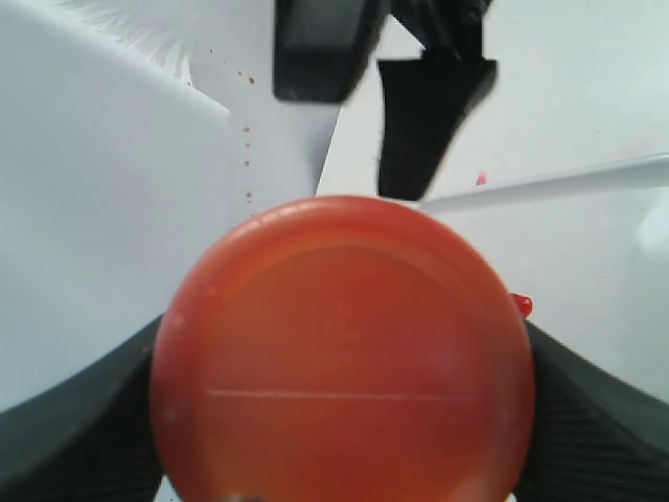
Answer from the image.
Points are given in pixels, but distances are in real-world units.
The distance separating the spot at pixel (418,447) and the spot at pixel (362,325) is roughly 2.2 cm.
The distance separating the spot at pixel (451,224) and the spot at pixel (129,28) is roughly 39.7 cm.
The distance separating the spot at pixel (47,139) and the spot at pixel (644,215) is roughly 51.7 cm.
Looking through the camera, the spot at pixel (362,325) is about 8.7 cm away.
